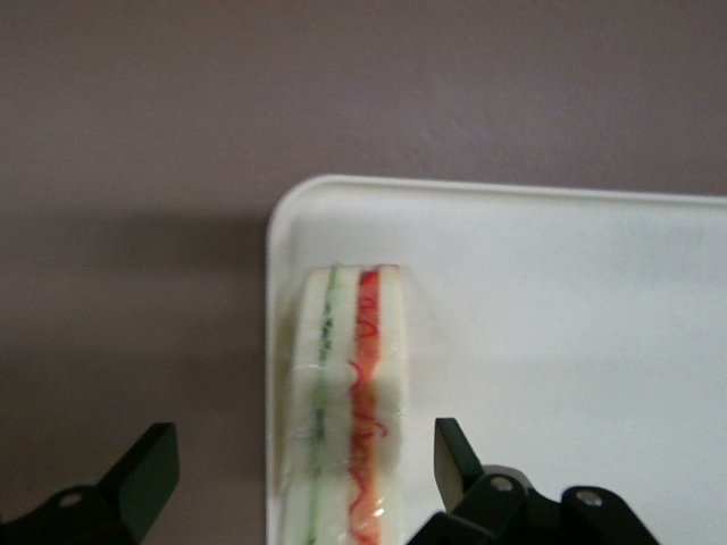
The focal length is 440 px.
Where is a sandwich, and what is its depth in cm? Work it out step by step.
Position in the image: (347, 386)
Edge pixels: (286, 403), (404, 407)
Size in the image = sqrt((404 - 286)**2 + (407 - 403)**2) = 118 px
Physical size ~ 5.0 cm
Distance = focal length * physical size / size in the image = 440 * 5.0 / 118 = 18.6 cm
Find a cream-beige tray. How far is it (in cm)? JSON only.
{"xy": [568, 318], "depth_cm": 24.6}
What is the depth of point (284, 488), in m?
0.181
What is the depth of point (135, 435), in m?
0.255
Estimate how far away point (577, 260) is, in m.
0.240
